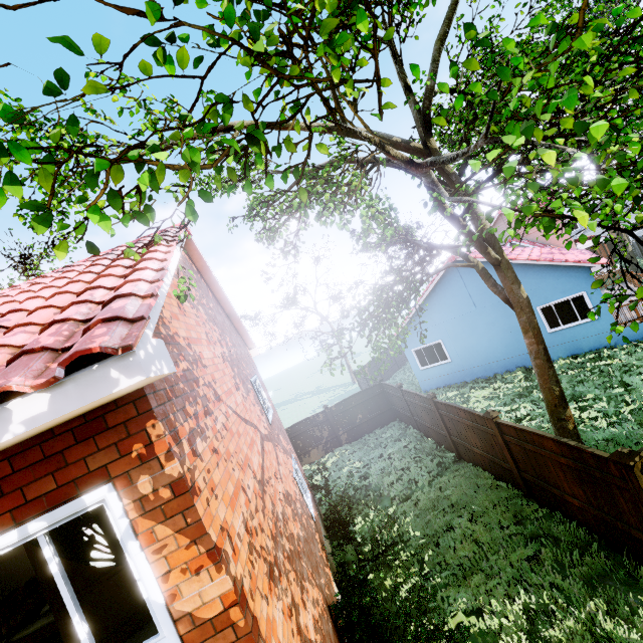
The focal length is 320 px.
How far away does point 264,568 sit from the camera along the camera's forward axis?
359cm

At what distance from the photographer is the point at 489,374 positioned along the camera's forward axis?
17938 mm

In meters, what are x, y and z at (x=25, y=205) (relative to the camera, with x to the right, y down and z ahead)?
(-1.49, -0.58, 1.62)

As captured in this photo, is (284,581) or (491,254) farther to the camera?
(491,254)

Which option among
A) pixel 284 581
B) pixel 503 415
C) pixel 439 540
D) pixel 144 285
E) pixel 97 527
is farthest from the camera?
pixel 503 415

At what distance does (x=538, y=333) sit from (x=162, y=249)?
9.16 m

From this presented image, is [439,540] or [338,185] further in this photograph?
[439,540]

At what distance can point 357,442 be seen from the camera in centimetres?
1706

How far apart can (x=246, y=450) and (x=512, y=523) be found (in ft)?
22.7

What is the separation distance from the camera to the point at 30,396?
6.68 feet

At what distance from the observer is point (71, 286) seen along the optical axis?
13.8ft

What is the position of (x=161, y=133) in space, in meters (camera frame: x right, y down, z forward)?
(-2.84, -3.33, 5.69)

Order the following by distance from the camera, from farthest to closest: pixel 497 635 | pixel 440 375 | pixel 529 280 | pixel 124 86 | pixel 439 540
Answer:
pixel 440 375, pixel 529 280, pixel 439 540, pixel 497 635, pixel 124 86

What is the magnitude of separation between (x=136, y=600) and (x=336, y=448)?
13906mm

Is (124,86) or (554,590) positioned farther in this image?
(554,590)

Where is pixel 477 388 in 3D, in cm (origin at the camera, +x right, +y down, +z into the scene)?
(826, 353, 1700)

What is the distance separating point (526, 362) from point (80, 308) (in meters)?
19.0

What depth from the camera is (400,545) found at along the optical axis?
347 inches

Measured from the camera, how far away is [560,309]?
15.5 metres

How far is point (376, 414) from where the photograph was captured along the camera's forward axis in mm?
17719

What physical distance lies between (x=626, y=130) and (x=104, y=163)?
4626mm

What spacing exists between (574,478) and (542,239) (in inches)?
1178

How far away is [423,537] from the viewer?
8.62 meters
